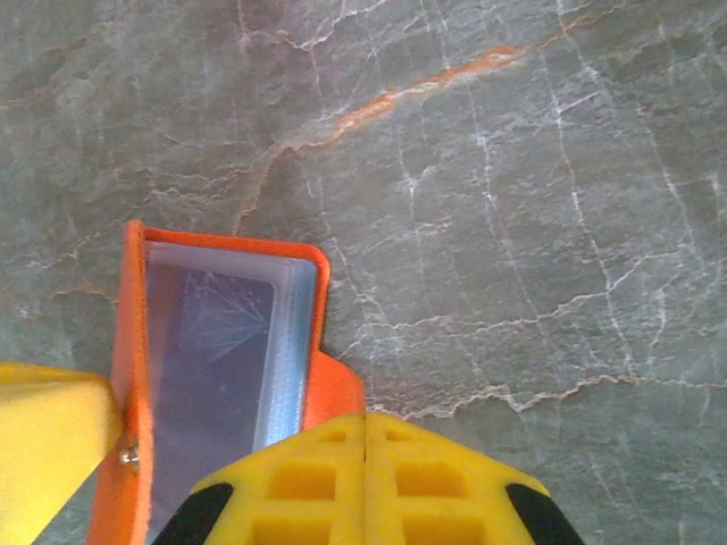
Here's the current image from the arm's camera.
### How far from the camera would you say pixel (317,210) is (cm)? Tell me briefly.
Looking through the camera, pixel (317,210) is about 13.2 cm away.

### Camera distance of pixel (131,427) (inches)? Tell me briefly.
The range from the camera to pixel (131,427) is 4.2 in.

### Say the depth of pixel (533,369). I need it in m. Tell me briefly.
Looking through the camera, pixel (533,369) is about 0.106 m away.

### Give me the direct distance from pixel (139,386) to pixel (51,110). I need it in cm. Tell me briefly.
Straight-line distance, pixel (139,386) to pixel (51,110): 14.7 cm.

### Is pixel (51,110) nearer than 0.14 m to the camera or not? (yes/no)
No

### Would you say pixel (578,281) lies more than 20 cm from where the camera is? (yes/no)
No

